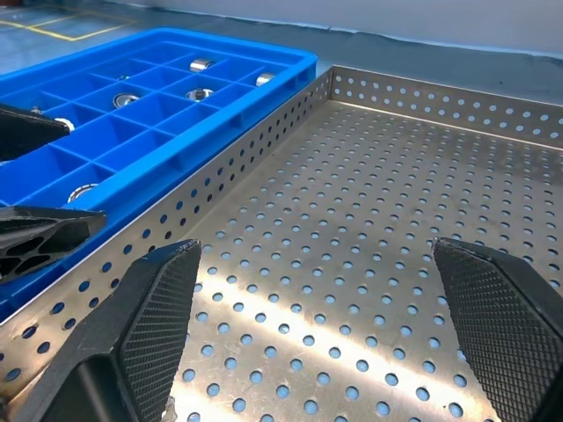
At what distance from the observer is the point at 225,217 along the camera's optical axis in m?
0.281

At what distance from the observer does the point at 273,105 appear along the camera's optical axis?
334mm

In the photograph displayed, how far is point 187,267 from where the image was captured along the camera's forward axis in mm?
91

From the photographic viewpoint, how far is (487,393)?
7.6 centimetres

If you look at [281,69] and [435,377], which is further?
[281,69]

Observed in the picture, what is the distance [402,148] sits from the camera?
0.360 meters

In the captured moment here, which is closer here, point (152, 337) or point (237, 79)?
point (152, 337)

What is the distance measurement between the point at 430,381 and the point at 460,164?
225 mm

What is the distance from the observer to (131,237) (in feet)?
0.711

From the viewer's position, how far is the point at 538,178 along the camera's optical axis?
1.058ft

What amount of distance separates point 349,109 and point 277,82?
0.128 m

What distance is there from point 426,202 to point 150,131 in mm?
241

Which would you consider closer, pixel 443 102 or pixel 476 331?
pixel 476 331

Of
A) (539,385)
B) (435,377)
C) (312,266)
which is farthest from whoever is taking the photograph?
(312,266)

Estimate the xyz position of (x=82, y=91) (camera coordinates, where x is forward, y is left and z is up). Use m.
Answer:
(0.381, 0.215, 0.134)

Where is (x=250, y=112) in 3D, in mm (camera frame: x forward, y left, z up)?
(303, 23, 87)

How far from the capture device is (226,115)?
11.02 inches

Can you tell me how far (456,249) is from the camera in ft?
0.298

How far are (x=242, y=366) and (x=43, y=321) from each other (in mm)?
108

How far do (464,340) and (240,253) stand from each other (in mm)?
182

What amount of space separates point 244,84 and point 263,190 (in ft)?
0.434

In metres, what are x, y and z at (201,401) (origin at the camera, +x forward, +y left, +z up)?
(0.178, 0.039, -0.097)

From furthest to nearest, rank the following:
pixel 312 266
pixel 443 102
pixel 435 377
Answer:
pixel 443 102, pixel 312 266, pixel 435 377
